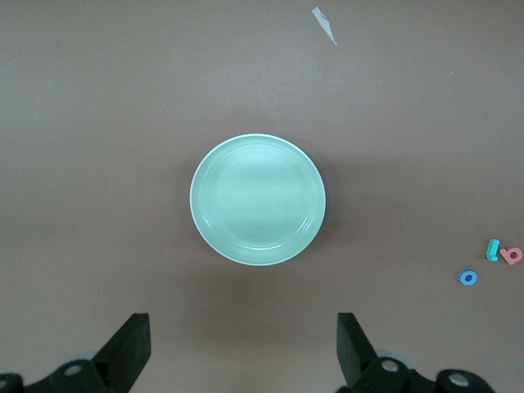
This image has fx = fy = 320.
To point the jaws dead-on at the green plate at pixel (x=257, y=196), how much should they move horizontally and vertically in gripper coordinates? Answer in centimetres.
0.1 left, 3.9 up
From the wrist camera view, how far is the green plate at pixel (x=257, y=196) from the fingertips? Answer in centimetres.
32.3
